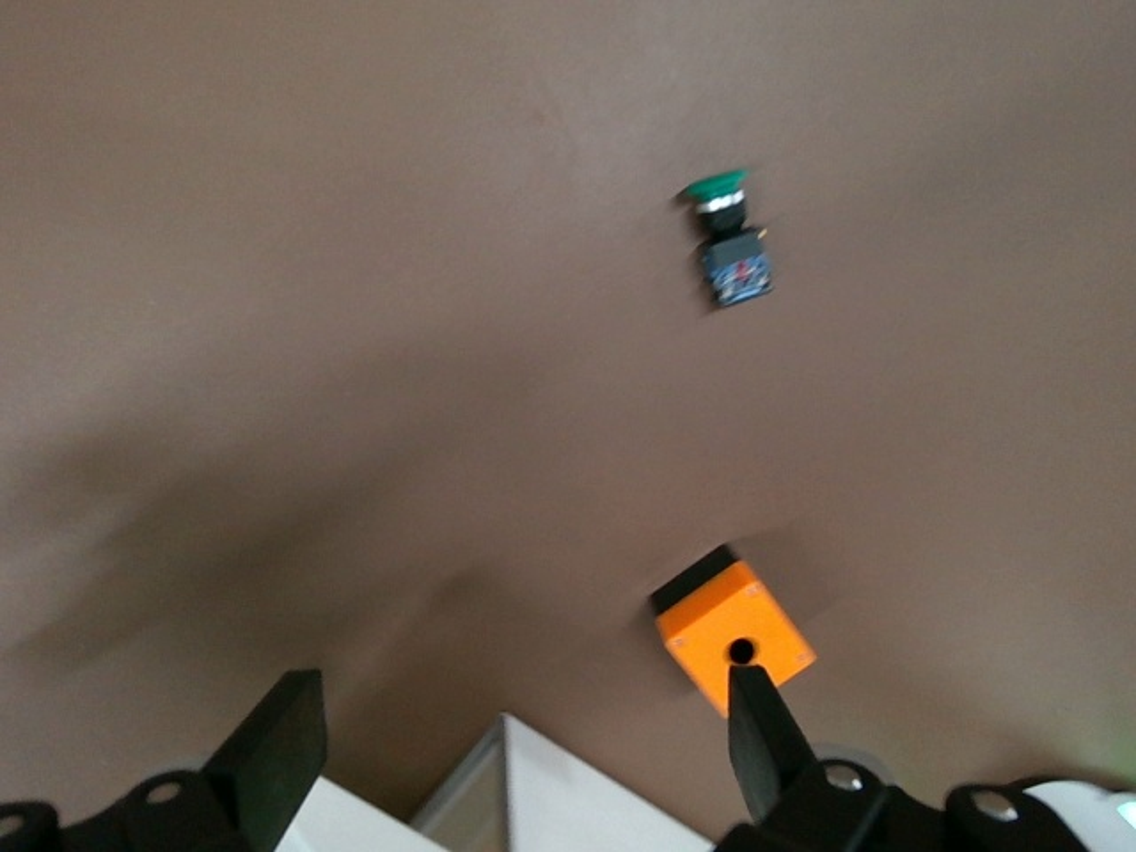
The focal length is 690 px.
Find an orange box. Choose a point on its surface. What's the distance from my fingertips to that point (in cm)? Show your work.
Where the fingertips would meet: at (527, 678), depth ≈ 16.4 cm
Orange box: at (733, 631), depth ≈ 45.1 cm
Ahead = object depth - fingertip depth = 45.1 - 16.4 = 28.7 cm
Right of the fingertips ≈ 11.7 cm
Down from the fingertips ≈ 7.3 cm
Total distance = sqrt(ahead^2 + right^2 + down^2) = sqrt(28.7^2 + 11.7^2 + 7.3^2) = 31.8 cm
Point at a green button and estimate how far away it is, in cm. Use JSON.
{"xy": [730, 242], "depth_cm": 42.4}
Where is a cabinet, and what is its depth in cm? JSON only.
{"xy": [515, 799], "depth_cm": 42.8}
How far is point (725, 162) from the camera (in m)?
0.437
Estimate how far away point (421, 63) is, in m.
0.406
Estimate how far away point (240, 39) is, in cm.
39.4
